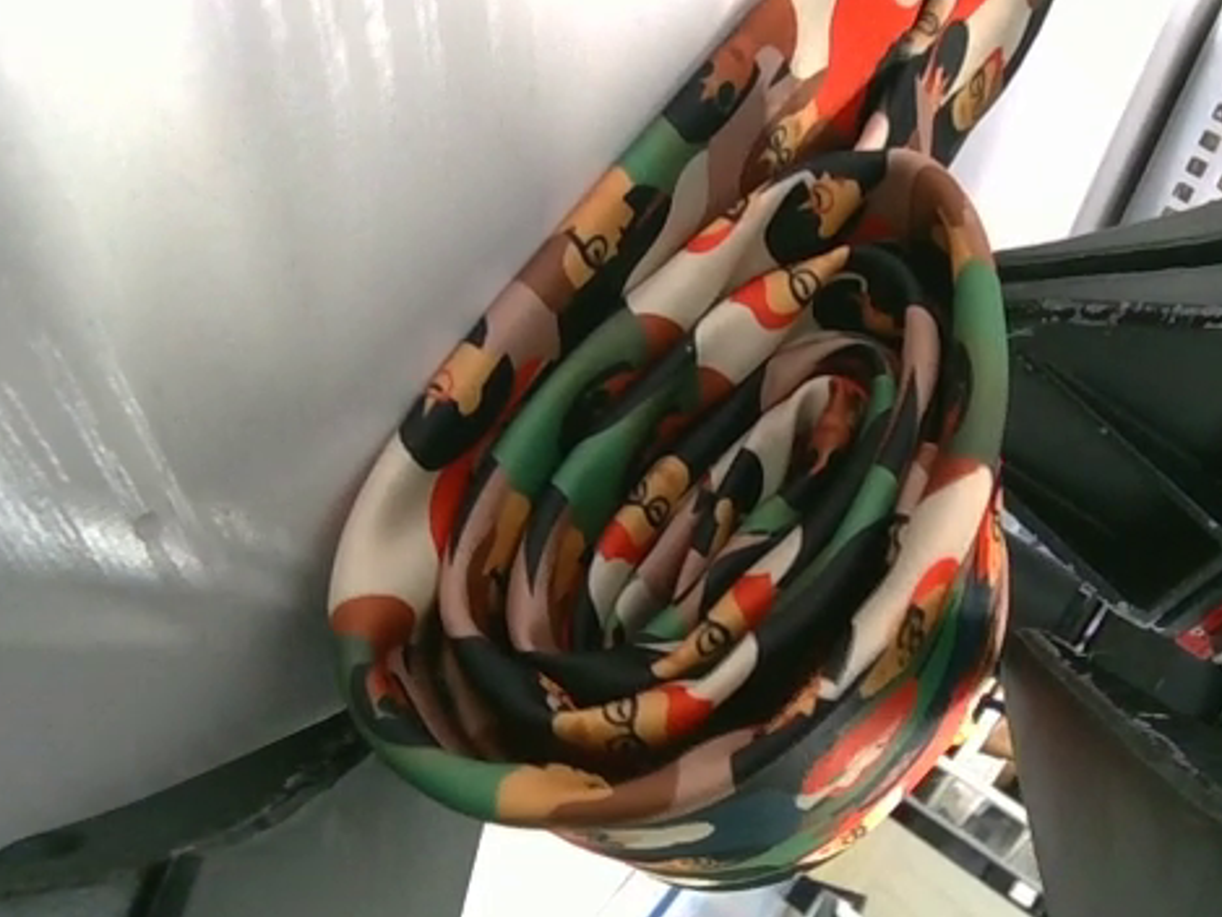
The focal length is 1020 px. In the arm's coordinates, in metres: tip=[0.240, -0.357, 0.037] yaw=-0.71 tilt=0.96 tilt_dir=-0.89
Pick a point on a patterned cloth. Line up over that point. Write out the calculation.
Patterned cloth: pixel (665, 603)
Where the gripper would land: (584, 538)
Offset right in the image: about -0.013 m (measured in the arm's xy plane; from this camera angle, the point appears right of the landing spot)
Offset up in the image: about 0.034 m (measured in the arm's xy plane; from this camera angle, the point appears below the landing spot)
Image right, in the arm's axes = (cos(yaw), sin(yaw)) = (cos(-0.71), sin(-0.71)) = (0.758, -0.652)
Image up, in the arm's axes = (-sin(yaw), cos(yaw)) = (0.652, 0.758)
Move = offset right * image right + offset up * image up = -0.013 * (0.758, -0.652) + 0.034 * (0.652, 0.758) = (0.012, 0.034) m
Goal = tip + move = (0.240, -0.357) + (0.012, 0.034) = (0.252, -0.323) m
Length of the move = sqrt(0.012^2 + 0.034^2) = 0.036 m
Lined up before moving (within 0.02 m)? 0.036 >= 0.02, so no
